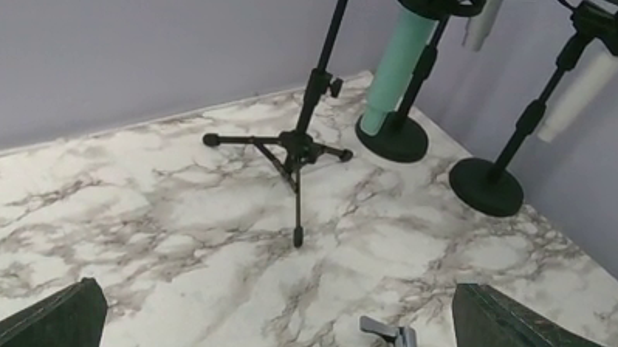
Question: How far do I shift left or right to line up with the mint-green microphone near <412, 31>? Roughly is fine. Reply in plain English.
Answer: The side offset from the fingertips to the mint-green microphone near <412, 31> works out to 0.10 m right.

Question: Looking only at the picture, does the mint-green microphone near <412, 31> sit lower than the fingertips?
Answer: No.

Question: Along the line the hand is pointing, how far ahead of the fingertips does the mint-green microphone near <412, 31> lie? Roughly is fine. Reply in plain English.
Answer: The forward distance from the fingertips along the approach axis to the mint-green microphone near <412, 31> is 0.39 m.

